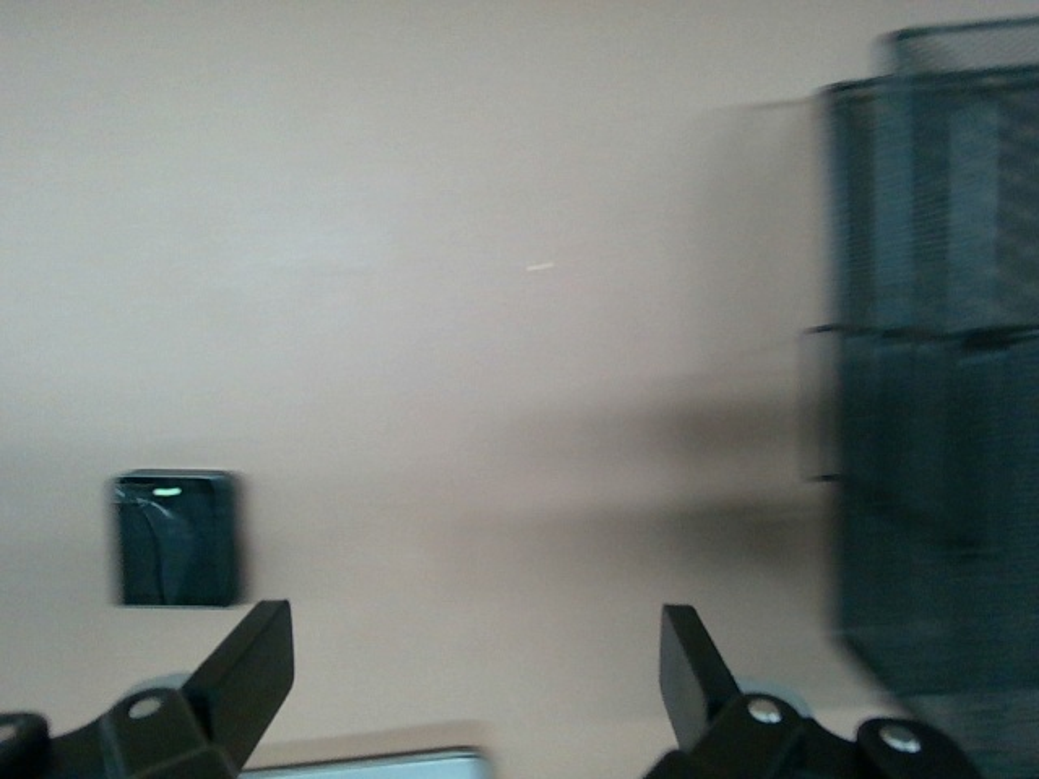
The width across the flip phone works out to 3.0 inches.
The distance between the lens and the flip phone is 15.0 inches.
